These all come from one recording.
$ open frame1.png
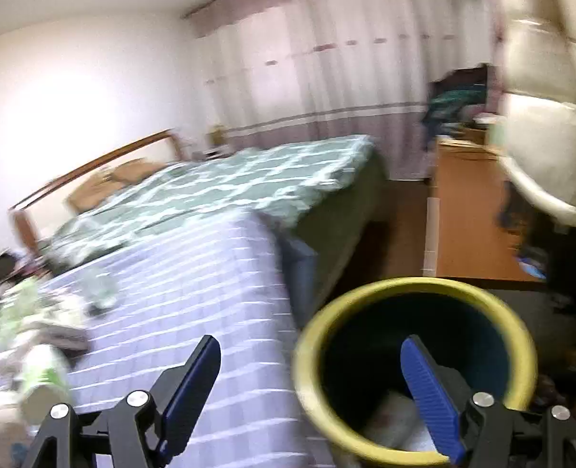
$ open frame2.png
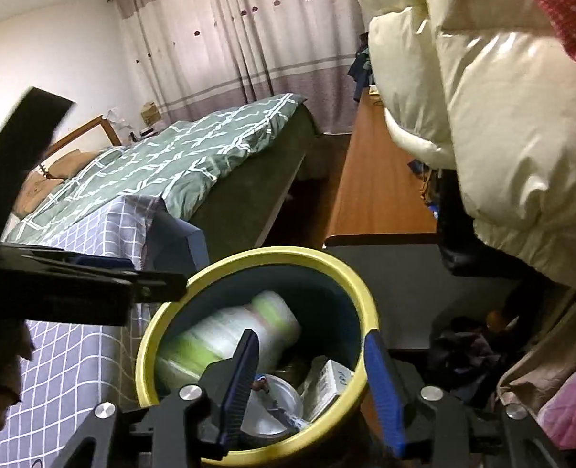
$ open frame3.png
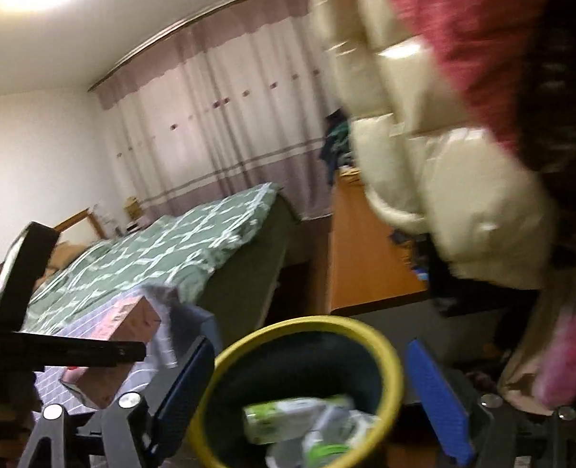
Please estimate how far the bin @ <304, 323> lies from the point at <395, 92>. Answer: 0.29m.
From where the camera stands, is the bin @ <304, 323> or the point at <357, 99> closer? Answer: The point at <357, 99>.
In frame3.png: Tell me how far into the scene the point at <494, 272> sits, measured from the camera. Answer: 0.19m.
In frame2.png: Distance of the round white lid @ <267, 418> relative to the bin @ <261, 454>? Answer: 0.16m.
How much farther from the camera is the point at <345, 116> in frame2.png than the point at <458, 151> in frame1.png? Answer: 1.27m.
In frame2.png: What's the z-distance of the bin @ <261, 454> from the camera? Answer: 0.15m.
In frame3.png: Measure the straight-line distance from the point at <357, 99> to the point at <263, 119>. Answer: 2.71m.
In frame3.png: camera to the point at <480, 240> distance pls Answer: 0.18m.
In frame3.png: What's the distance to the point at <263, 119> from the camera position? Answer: 2.78m.
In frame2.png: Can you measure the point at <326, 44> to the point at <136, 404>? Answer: 2.84m.
